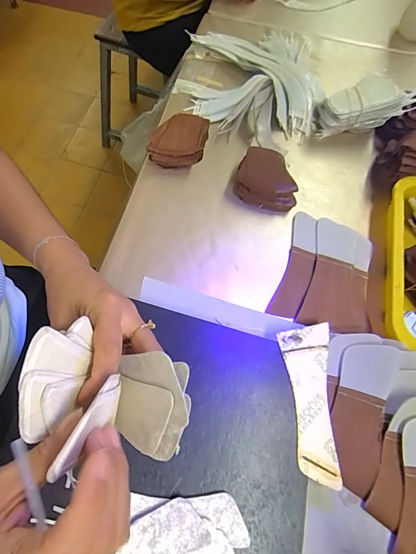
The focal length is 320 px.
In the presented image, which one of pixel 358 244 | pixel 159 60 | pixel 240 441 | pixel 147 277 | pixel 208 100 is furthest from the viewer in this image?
pixel 159 60

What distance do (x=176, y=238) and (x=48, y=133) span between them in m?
1.29

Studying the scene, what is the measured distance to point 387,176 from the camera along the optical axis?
51.1 centimetres

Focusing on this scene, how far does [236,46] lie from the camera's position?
0.57 meters

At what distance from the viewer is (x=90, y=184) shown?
51.77 inches

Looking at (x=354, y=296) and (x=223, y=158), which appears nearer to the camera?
(x=354, y=296)

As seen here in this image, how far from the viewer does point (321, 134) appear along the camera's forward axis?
1.784ft

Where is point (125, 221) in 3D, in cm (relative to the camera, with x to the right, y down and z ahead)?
(-12.0, -8.1, 43.6)

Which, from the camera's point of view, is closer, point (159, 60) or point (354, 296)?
point (354, 296)

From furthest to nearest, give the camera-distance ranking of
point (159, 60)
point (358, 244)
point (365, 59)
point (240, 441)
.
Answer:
1. point (159, 60)
2. point (365, 59)
3. point (358, 244)
4. point (240, 441)

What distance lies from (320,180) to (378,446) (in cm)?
35.6

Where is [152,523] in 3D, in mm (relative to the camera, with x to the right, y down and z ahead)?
(-56, 225, 310)

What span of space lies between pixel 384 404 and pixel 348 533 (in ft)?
0.43

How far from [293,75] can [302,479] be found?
0.58 metres

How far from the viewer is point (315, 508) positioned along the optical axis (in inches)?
14.32

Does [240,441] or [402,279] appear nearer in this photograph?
[240,441]

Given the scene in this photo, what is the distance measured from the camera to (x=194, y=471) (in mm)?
340

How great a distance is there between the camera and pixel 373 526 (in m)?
0.37

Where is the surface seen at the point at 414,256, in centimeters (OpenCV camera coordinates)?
(24.7, -2.9, 44.0)

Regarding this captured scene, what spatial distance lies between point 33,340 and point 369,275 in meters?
0.43

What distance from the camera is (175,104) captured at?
0.56 metres

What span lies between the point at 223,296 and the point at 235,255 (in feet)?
0.20

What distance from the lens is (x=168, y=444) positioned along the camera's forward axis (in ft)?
0.69
